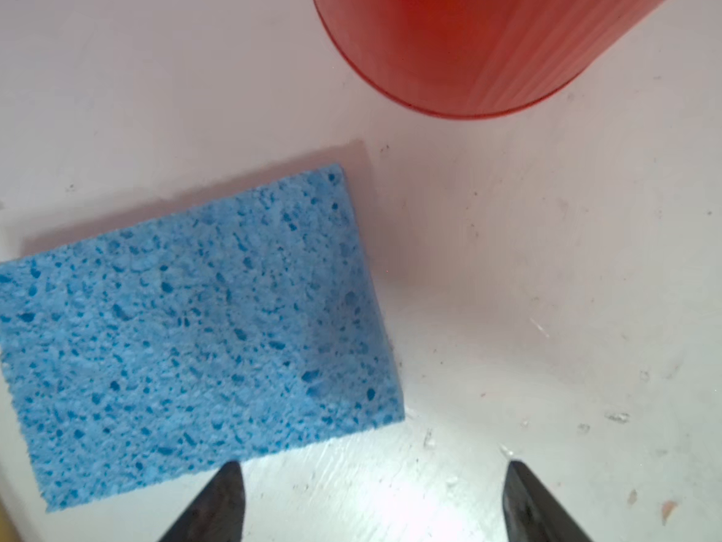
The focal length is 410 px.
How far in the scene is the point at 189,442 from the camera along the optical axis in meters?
0.133

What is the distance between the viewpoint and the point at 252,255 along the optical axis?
0.125 meters

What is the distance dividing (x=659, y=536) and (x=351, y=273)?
5.31 inches

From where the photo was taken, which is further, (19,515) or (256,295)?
(19,515)

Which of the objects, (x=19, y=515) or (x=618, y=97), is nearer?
(x=618, y=97)

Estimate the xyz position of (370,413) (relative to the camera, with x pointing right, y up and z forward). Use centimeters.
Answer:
(0.3, -4.1, 12.9)

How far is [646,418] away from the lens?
137mm

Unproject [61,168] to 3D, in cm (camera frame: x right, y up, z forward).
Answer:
(-10.2, 3.3, 14.2)

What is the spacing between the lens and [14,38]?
0.140 meters

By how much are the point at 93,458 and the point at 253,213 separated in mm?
90

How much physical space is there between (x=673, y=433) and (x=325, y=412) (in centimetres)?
11.6

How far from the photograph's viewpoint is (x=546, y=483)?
14.2 cm

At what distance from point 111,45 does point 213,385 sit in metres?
0.110

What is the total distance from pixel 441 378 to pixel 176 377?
86 millimetres

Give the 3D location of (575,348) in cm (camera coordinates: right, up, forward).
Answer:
(7.2, -2.4, 13.7)

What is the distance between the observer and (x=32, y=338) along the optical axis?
0.132 metres

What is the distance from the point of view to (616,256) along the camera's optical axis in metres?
0.133

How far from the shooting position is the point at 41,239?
0.144 metres

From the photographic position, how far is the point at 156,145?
0.139 metres

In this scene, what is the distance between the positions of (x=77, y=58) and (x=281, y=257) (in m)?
0.096

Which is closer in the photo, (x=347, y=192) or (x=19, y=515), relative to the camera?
(x=347, y=192)
